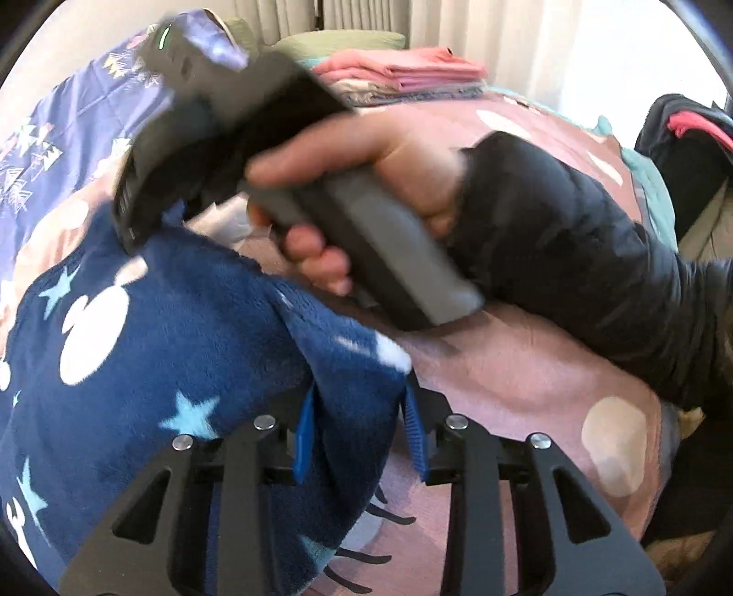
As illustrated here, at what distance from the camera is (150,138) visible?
6.6 cm

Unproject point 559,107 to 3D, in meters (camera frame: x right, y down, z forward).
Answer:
(0.616, -0.606, 0.574)

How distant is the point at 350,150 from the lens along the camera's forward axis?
0.09 m

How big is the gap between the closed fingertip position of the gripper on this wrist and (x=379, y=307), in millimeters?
34

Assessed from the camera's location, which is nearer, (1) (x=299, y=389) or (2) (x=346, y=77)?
(1) (x=299, y=389)

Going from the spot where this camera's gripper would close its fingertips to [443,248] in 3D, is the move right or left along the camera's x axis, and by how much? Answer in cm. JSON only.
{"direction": "right", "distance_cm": 3.4}

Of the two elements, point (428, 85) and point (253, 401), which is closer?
point (253, 401)

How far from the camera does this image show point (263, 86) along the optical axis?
0.07 metres

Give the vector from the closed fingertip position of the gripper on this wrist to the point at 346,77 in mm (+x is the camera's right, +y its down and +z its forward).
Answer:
(-25, -343, 172)

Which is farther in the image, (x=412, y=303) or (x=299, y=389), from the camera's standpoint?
(x=412, y=303)

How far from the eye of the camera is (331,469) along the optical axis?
0.294 feet

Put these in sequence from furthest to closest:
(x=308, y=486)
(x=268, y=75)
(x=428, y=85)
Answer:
(x=428, y=85) → (x=308, y=486) → (x=268, y=75)

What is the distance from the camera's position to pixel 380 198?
0.10m

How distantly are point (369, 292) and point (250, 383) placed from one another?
0.212 ft

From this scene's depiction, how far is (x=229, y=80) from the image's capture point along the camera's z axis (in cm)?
6.4

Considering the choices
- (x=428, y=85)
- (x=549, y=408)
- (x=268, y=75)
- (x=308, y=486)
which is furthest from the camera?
(x=428, y=85)

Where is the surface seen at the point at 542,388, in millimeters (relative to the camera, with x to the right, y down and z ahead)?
(89, 44, 117)

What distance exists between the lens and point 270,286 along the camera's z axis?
0.11 metres

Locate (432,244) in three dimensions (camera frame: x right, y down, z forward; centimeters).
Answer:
(2.8, -2.3, 11.4)

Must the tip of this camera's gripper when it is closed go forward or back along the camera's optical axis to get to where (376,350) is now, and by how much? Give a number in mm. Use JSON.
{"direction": "back", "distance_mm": 35}

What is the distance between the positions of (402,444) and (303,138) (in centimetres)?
13.0

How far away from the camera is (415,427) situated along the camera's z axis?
77mm

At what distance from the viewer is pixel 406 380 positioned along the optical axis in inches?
3.84

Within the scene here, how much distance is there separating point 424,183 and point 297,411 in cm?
9.5

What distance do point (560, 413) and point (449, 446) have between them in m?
0.09

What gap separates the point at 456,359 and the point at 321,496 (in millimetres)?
86

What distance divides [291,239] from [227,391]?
0.07m
